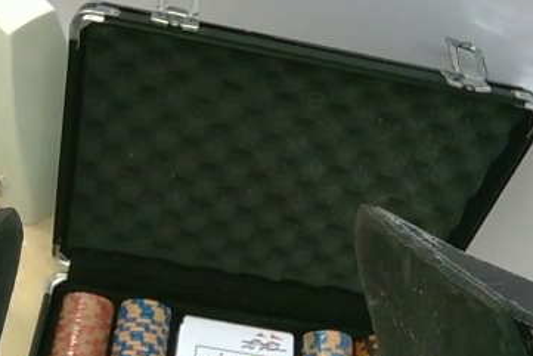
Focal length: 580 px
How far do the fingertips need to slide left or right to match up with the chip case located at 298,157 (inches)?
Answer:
right: 2.9
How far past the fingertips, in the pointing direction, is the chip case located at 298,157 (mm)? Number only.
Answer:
170
